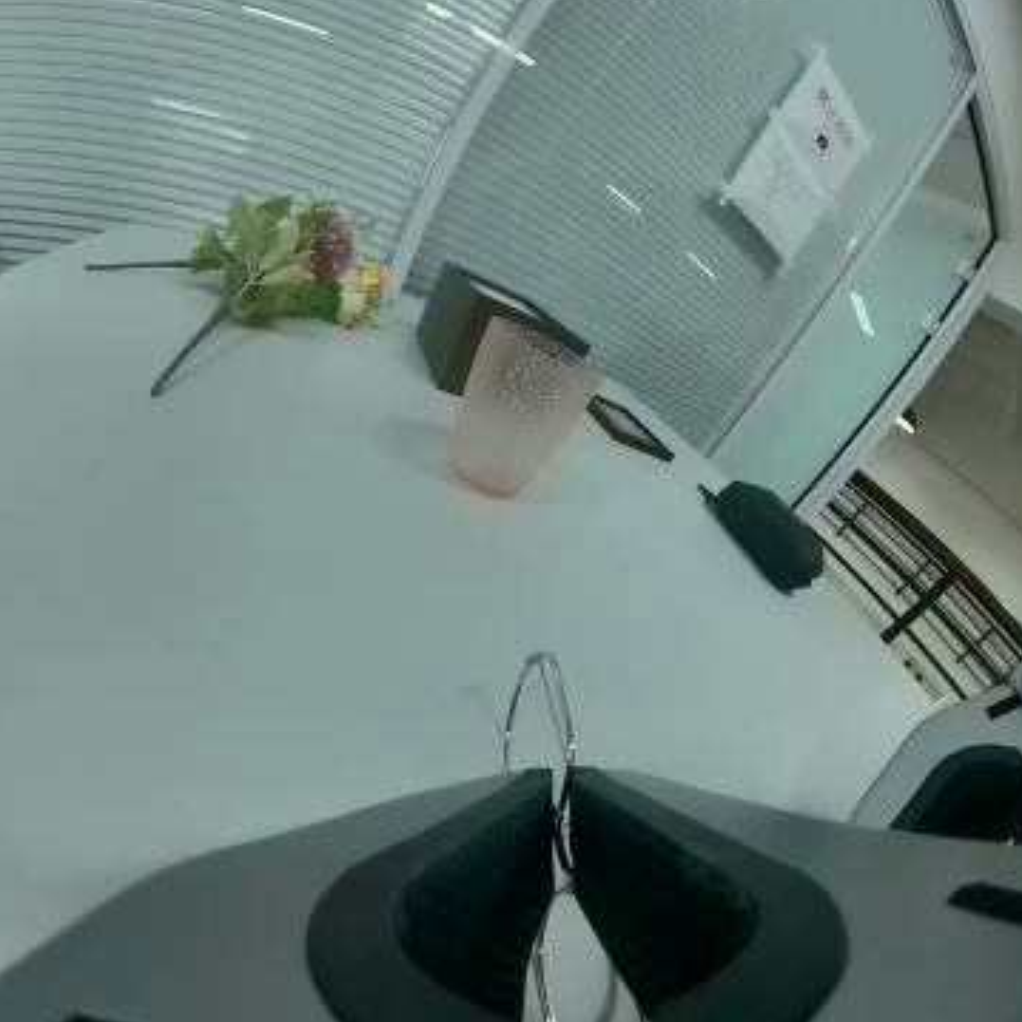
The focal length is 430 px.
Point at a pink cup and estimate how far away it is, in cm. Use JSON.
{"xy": [533, 388], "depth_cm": 22.4}
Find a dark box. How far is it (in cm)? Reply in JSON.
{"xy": [462, 300], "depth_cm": 35.4}
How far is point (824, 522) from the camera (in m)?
3.052
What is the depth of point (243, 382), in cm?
22.8
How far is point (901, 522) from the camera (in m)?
1.904
